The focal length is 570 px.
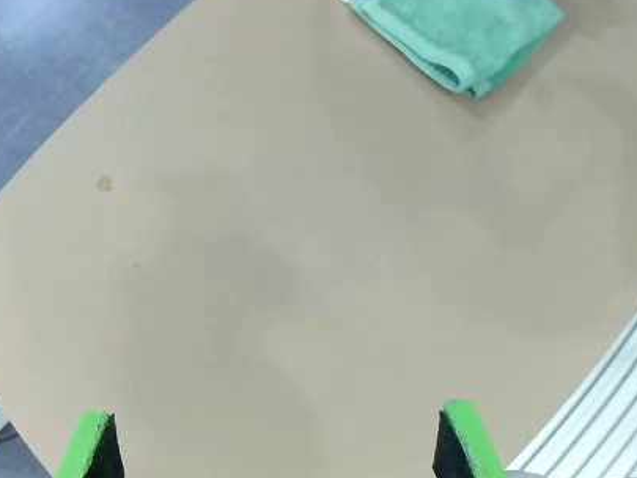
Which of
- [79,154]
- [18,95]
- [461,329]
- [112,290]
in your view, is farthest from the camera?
[18,95]

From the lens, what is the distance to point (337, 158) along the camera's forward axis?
0.572 m

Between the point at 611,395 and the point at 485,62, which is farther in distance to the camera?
the point at 611,395

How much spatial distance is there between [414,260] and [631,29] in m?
0.397

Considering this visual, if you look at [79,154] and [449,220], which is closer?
[449,220]

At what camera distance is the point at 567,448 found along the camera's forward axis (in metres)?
0.608

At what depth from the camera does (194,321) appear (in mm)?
544

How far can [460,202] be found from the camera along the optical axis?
0.551 metres

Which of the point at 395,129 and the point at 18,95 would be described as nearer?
the point at 395,129

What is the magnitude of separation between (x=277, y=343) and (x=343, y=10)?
0.374 meters

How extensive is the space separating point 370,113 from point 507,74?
156mm

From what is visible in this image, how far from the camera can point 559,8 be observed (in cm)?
59.4

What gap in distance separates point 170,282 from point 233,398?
5.20 inches

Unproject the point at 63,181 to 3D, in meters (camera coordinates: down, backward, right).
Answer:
(-0.067, -0.596, -0.285)

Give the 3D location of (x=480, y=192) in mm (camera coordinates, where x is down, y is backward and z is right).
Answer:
(-47, -551, 161)

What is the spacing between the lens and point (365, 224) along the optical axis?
55.3 cm

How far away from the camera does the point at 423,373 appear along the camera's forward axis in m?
0.514

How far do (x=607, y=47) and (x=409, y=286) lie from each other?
368 mm

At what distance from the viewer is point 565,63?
0.578 meters

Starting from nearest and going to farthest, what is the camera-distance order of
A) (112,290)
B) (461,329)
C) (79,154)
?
(461,329) < (112,290) < (79,154)

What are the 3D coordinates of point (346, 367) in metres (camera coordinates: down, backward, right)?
(0.119, -0.522, 0.027)

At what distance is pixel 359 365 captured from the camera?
52.1cm

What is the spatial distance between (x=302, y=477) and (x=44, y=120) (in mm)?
1545
